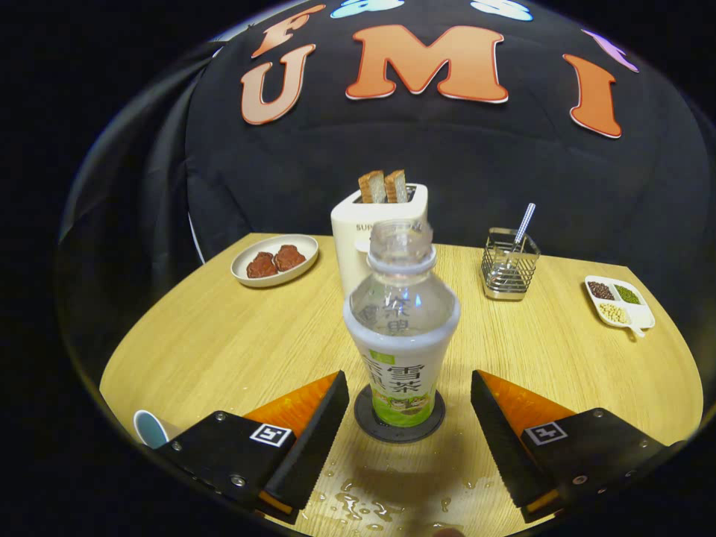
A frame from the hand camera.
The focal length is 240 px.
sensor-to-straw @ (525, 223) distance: 0.33 metres
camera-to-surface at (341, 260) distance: 0.32 metres
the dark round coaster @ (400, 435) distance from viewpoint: 0.16 metres
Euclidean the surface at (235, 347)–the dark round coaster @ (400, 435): 0.25 metres
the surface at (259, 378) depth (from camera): 0.25 metres
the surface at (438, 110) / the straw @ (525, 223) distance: 0.32 metres
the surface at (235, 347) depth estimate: 0.30 metres
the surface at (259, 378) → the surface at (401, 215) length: 0.27 metres
